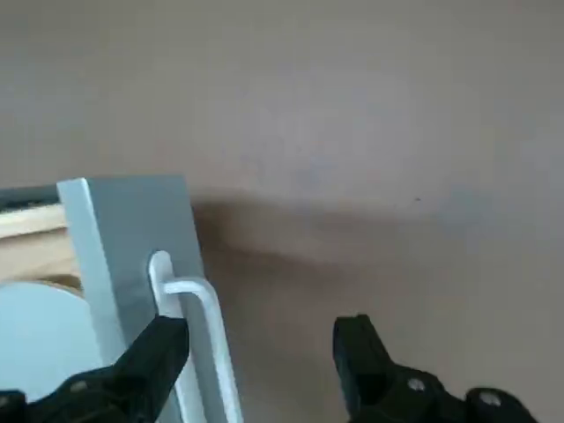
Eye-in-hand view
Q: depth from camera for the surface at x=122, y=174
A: That's 48.0 cm.
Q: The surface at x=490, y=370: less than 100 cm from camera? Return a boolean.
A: true
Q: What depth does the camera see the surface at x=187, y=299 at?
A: The depth is 24.0 cm.
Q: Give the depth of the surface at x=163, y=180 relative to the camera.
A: The camera is 25.8 cm from the surface at x=163, y=180.
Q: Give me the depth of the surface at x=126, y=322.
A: Roughly 18.4 cm.
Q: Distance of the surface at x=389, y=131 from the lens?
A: Around 44.7 cm.
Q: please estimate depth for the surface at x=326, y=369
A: Somewhere near 49.9 cm.
